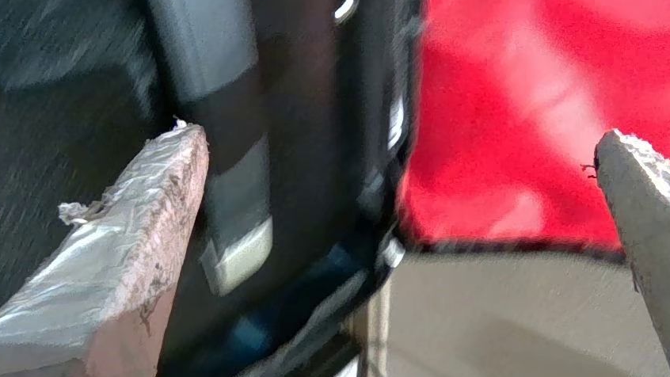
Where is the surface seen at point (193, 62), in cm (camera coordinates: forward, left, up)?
(18.4, 5.1, 4.5)

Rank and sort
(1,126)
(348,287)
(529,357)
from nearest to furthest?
(1,126) < (348,287) < (529,357)

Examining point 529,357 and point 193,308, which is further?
point 529,357

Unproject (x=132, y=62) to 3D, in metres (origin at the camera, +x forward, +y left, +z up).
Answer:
(0.175, 0.069, 0.043)

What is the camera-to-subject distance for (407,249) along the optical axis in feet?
0.99

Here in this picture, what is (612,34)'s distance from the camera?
22.7 centimetres

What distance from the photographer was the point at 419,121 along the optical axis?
0.915ft

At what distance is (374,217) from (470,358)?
302 millimetres

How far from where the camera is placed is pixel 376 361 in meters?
0.68

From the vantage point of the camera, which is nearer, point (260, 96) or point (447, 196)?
point (260, 96)

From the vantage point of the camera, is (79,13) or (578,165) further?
(578,165)

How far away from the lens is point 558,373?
44.6 cm

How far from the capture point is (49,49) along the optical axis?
0.16 metres

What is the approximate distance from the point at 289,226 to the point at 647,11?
198 mm

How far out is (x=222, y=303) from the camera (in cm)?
25.9

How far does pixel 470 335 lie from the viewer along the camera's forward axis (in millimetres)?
507

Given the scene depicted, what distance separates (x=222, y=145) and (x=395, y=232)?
131 mm

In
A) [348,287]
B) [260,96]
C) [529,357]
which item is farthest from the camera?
[529,357]

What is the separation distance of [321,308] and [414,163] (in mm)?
97

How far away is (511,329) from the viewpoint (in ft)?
1.51

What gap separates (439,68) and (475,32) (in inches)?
1.00

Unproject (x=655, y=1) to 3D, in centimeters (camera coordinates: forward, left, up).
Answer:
(21.4, -14.1, 8.2)

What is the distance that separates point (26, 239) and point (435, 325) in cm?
44.1
